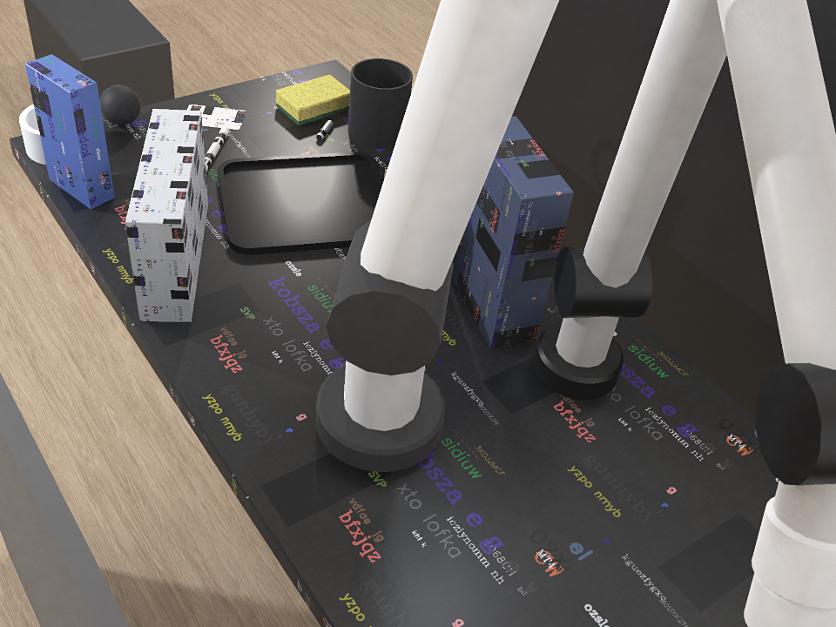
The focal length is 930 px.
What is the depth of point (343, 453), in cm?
93.1
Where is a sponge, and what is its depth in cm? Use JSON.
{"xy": [313, 99], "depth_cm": 139.5}
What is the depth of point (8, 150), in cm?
283.2
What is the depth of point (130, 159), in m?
1.288
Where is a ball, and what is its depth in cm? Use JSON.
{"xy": [119, 104], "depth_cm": 130.8}
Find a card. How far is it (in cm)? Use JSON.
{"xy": [219, 117], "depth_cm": 138.7}
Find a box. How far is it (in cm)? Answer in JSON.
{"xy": [168, 216], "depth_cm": 97.8}
